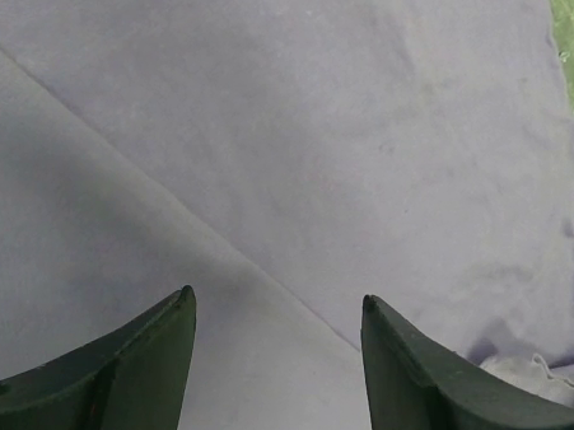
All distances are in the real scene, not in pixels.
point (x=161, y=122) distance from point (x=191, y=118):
0.012 m
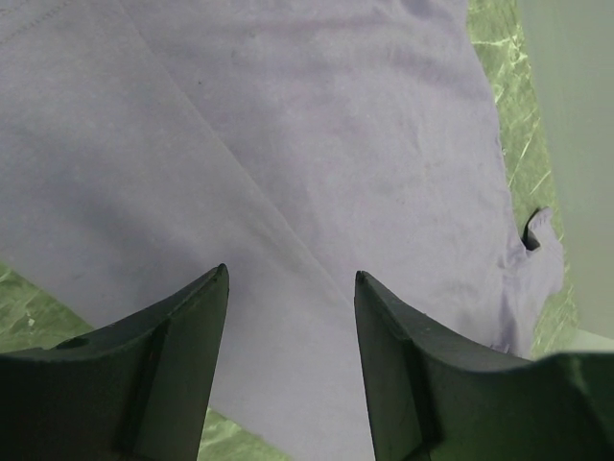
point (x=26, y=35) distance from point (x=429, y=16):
0.259 m
